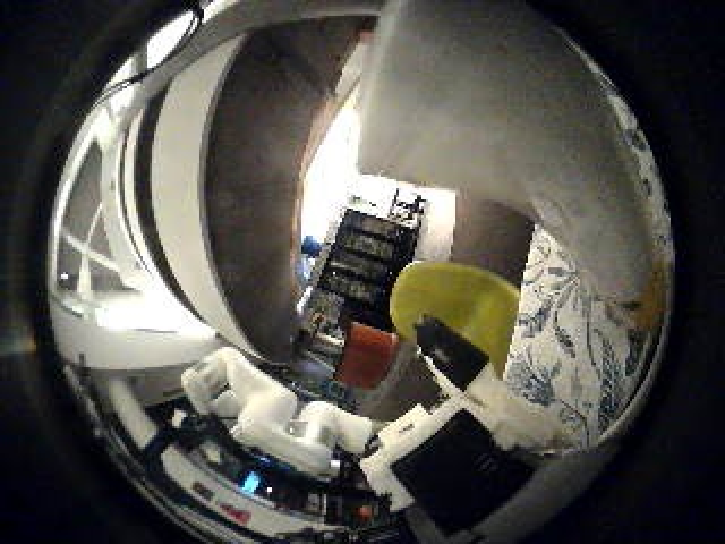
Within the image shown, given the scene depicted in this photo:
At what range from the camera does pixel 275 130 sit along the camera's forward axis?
1.389m

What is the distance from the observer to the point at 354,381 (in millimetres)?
2646

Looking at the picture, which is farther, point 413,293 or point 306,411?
point 413,293

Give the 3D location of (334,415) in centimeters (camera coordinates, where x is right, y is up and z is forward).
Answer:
(-6.1, -32.9, 30.7)

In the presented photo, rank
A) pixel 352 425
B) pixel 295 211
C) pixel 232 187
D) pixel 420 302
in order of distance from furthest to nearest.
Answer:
1. pixel 295 211
2. pixel 232 187
3. pixel 420 302
4. pixel 352 425

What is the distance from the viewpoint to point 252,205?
5.438 feet

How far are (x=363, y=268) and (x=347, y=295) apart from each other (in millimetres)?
689

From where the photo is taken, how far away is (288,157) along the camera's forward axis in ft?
6.031

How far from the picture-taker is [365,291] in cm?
373.4

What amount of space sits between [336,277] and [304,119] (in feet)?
9.676

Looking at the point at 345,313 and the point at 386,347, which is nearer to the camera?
the point at 386,347

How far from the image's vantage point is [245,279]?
6.585 ft

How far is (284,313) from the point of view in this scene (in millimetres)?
3429

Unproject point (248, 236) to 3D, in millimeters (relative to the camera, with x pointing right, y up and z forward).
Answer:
(-1333, 373, 1786)

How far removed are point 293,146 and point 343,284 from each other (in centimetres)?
275.4

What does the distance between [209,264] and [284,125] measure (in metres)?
1.689

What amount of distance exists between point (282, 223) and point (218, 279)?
1.181 m

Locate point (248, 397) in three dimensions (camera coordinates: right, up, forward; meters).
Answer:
(-0.238, -0.272, 0.263)

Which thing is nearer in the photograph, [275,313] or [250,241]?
[250,241]

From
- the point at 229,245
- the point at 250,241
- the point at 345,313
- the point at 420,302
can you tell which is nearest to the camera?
the point at 420,302

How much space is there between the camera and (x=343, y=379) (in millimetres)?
2666

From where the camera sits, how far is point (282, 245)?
255.5 centimetres

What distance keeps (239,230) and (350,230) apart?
2.373 meters
